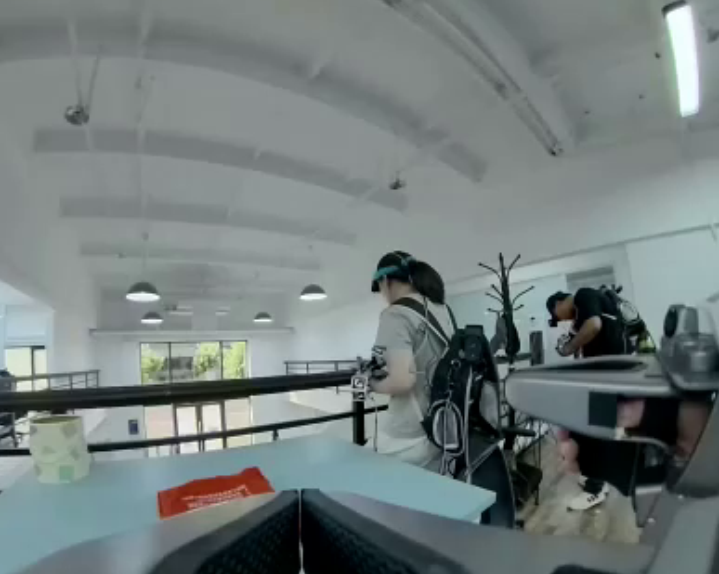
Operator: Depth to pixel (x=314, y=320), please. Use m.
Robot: Approximately 6.6 metres.
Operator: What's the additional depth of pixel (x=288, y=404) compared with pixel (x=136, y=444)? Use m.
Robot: Approximately 5.8 metres.
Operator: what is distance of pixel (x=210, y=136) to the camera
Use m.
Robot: Approximately 2.9 metres.
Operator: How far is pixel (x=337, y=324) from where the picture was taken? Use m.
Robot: Approximately 6.1 metres.
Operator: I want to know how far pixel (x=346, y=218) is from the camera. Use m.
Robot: Approximately 5.0 metres.
